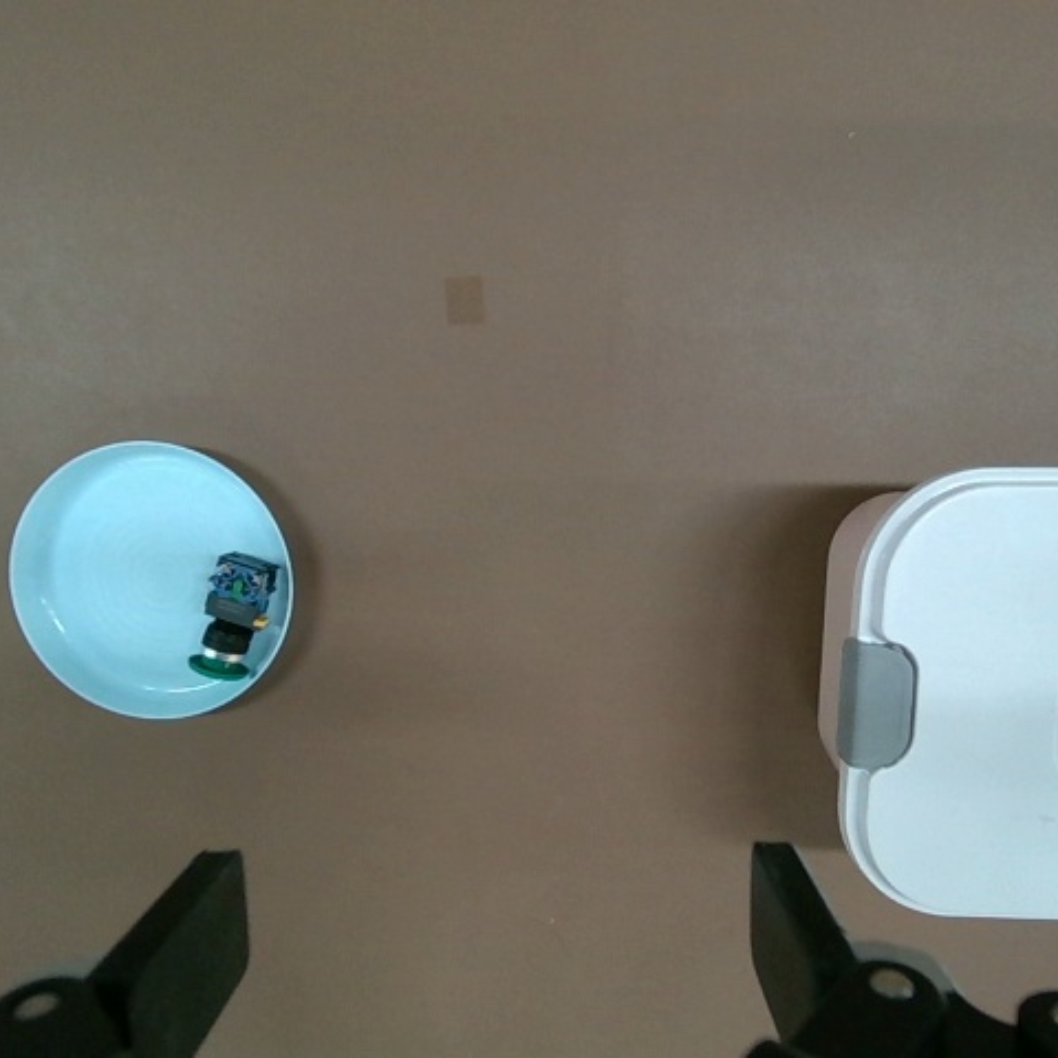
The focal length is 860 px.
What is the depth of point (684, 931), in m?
0.61
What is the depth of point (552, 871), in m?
0.60
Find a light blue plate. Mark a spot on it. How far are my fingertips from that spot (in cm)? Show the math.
Where the fingertips would meet: pixel (504, 861), depth ≈ 16.4 cm
Light blue plate: pixel (122, 534), depth ≈ 56.8 cm
Forward = object depth − fingertip depth = 56.8 − 16.4 = 40.4 cm
Right of the fingertips ≈ -28.1 cm
Down from the fingertips ≈ -6.5 cm
Total distance = √(forward² + right² + down²) = √(40.4² + (-28.1)² + (-6.5)²) = 49.6 cm
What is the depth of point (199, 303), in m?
0.55
